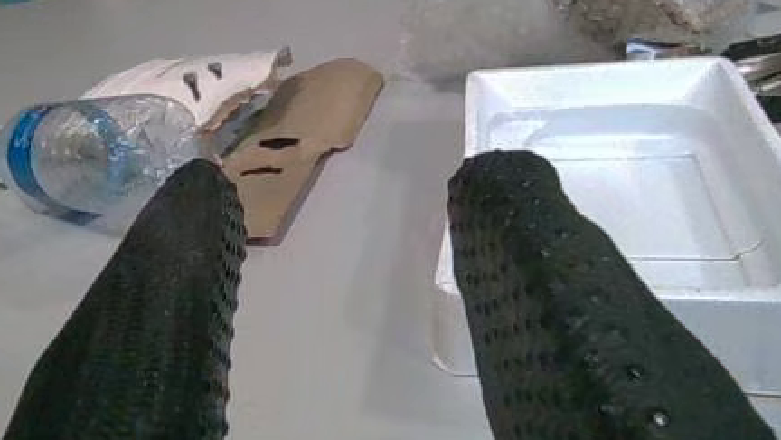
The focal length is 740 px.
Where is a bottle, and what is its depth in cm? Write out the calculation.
Pixel: (82, 158)
Opposite edges: (87, 101), (96, 216)
Span in the image = √((96 - 87)² + (216 - 101)²) = 115 px
Actual span ≈ 5.2 cm
Distance = focal length × actual span / span in the image = 740 × 5.2 / 115 = 33.5 cm
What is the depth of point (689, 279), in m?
0.221
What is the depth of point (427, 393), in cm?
21.1
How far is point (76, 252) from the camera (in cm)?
32.0
